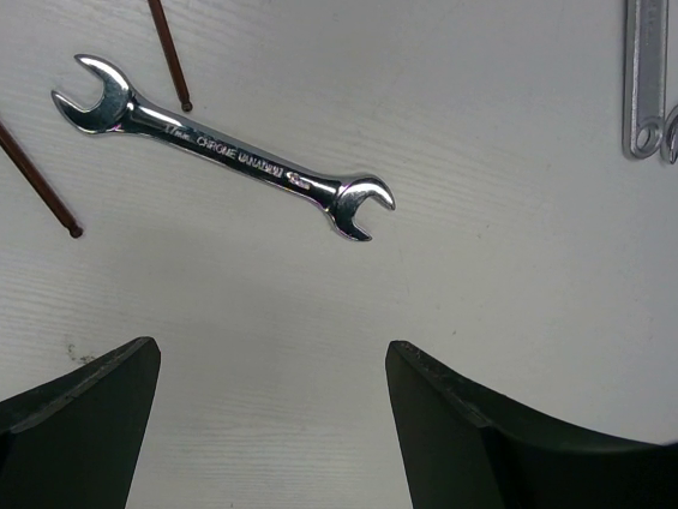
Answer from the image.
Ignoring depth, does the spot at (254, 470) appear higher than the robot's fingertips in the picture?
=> no
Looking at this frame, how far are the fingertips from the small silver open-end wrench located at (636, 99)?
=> 11.6 inches
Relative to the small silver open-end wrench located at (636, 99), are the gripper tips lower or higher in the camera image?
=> lower
